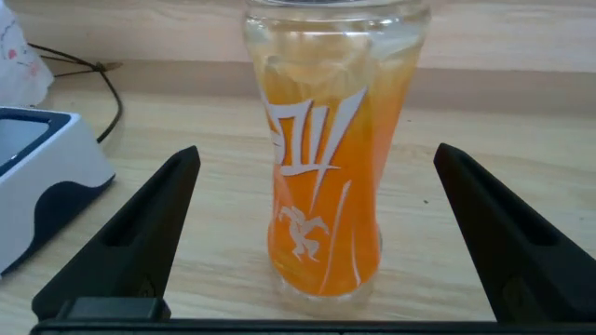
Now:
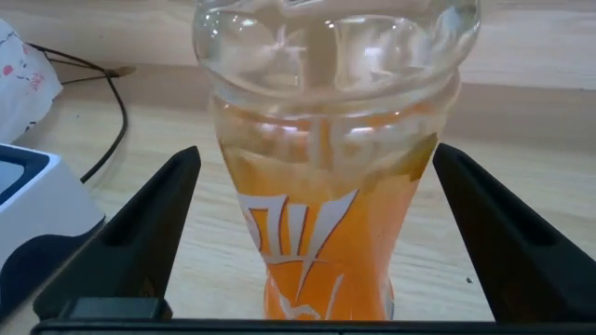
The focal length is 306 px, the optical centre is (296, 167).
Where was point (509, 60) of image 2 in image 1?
[457, 48]
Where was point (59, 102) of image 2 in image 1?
[52, 92]
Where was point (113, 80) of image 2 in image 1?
[104, 72]
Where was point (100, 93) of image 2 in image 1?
[91, 84]
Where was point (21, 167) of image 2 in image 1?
[45, 124]
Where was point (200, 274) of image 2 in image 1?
[206, 210]
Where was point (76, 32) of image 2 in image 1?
[64, 29]
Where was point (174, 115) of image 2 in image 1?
[168, 98]
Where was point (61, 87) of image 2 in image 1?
[53, 79]
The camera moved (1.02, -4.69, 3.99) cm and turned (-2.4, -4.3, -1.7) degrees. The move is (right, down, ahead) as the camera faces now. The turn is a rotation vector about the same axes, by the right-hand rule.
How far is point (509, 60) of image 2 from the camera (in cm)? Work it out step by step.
Match in image 1: (457, 48)
Lens distortion: small
With the camera's turn undone = (457, 48) rotated by (2.4, 4.3, 1.7) degrees = (495, 33)
Parallax in y = 33 - 60 = -27 px
Pixels from centre = 33 - 167 = -134 px
Depth = (focal length * move down - pixels from centre * move ahead) / parallax = (306 * (-4.69) - (-134) * 3.99) / (-27) = (-1435.14 - (-534.66)) / (-27) = -900.48 / (-27) = 33.4 cm
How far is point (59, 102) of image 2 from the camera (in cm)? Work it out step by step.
Match in image 1: (52, 92)
Lens distortion: small
With the camera's turn undone = (52, 92) rotated by (2.4, 4.3, 1.7) degrees = (87, 76)
Parallax in x = 87 - 59 = 28 px
Pixels from centre = 87 - 296 = -209 px
Depth = (focal length * move right - pixels from centre * move ahead) / parallax = (306 * 1.02 - (-209) * 3.99) / 28 = (312.12 - (-833.91)) / 28 = 1146.03 / 28 = 40.9 cm
